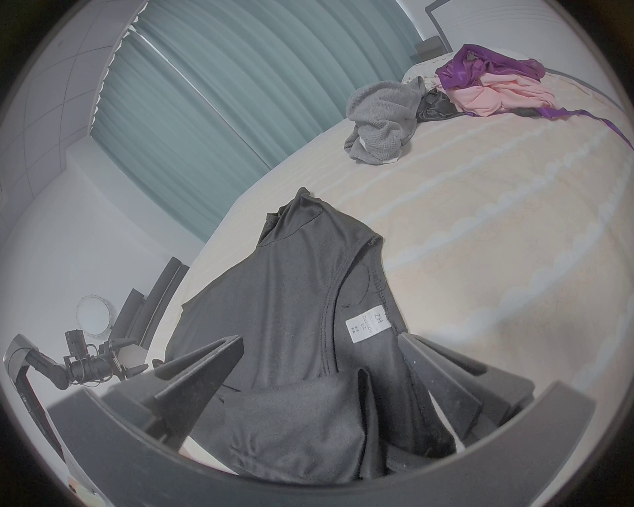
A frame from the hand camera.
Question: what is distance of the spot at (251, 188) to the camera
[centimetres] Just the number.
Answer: 117.8

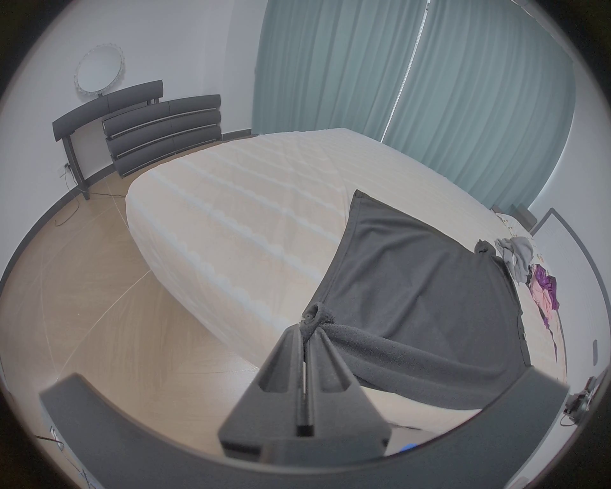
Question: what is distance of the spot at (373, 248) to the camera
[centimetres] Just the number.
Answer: 25.0

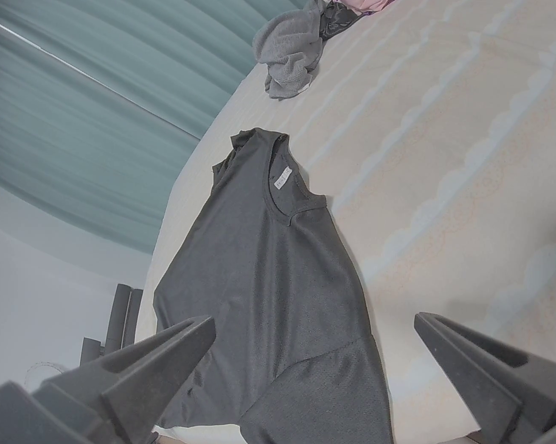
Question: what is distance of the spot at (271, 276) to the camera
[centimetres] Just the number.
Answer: 23.3

